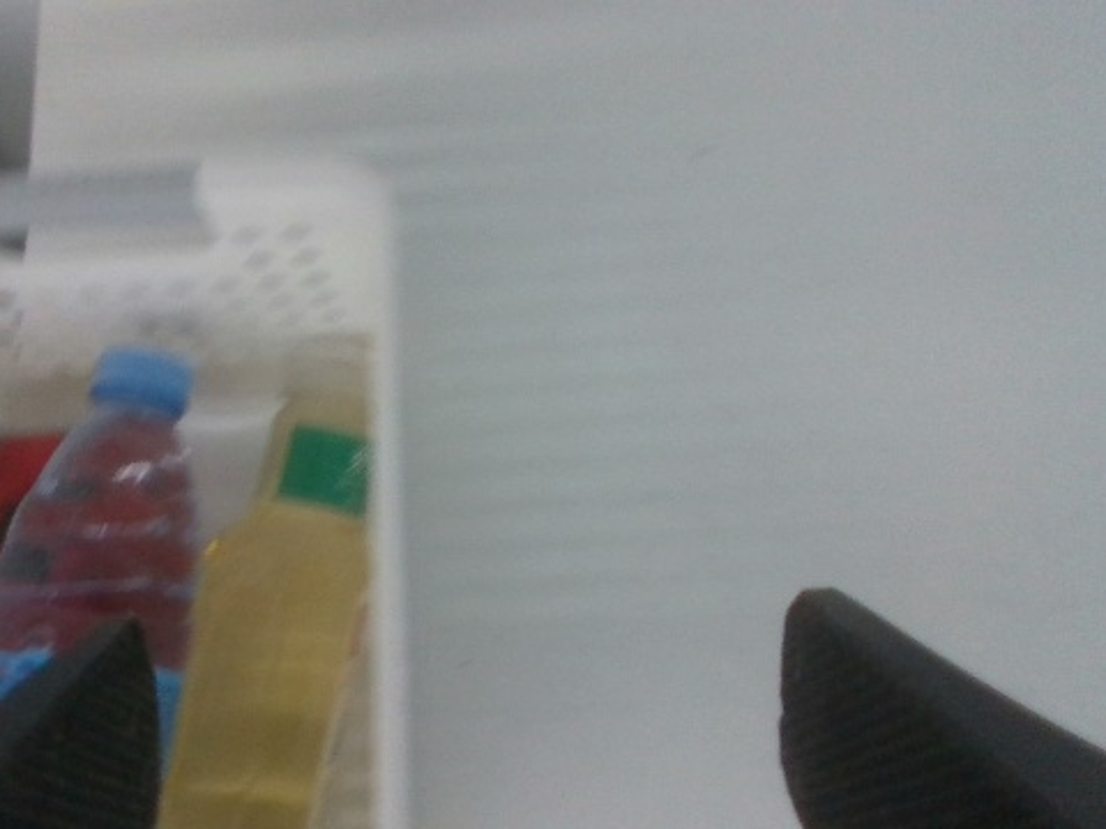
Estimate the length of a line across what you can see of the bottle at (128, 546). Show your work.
Actual span: about 5.9 cm
Edges: (10, 529), (197, 557)
Span in pixels = sqrt((197 - 10)^2 + (557 - 529)^2) = 189 px
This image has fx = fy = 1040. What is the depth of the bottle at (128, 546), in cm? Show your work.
Depth = focal length * actual span / span in pixels = 1040 * 5.9 / 189 = 32.5 cm
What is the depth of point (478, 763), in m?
0.398
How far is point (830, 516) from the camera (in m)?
0.407
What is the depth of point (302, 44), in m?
0.489
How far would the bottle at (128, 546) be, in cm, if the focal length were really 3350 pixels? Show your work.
Depth = focal length * actual span / span in pixels = 3350 * 5.9 / 189 = 104.6 cm
